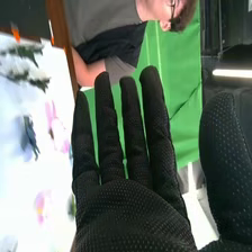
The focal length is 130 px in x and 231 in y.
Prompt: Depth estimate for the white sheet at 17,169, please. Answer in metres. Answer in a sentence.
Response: The white sheet at 17,169 has a depth from the camera of 0.210 metres.

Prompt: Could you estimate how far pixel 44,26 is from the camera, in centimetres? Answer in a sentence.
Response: Seen from the camera, pixel 44,26 lies at a depth of 32.3 centimetres.

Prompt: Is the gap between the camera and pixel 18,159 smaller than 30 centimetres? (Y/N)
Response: Y

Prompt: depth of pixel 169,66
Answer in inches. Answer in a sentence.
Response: From where the picture was taken, pixel 169,66 is about 55.4 inches away.

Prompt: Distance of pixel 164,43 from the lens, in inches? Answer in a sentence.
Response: The camera sees pixel 164,43 at a depth of 54.2 inches.

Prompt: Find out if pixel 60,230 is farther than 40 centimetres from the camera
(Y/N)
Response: N

